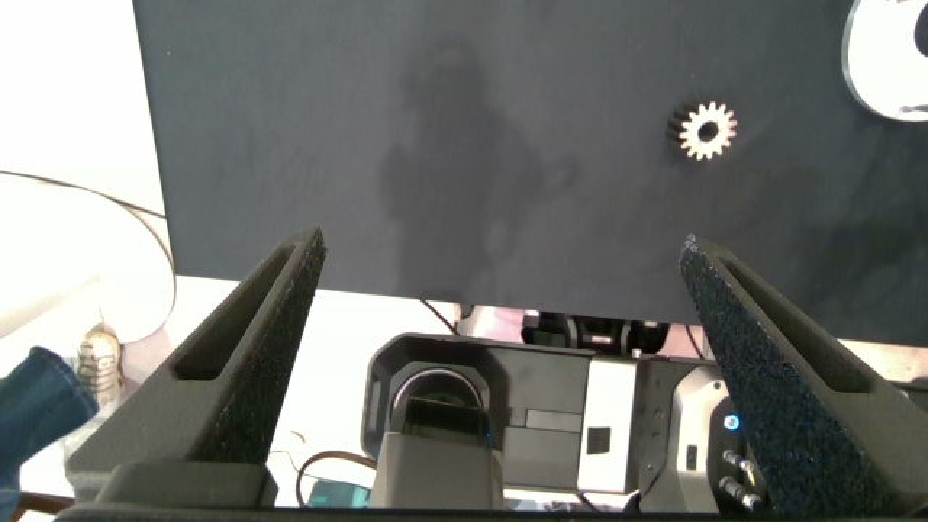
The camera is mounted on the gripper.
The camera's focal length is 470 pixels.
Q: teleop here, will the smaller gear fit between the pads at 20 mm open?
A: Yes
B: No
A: B
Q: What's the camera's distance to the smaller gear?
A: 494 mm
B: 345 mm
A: B
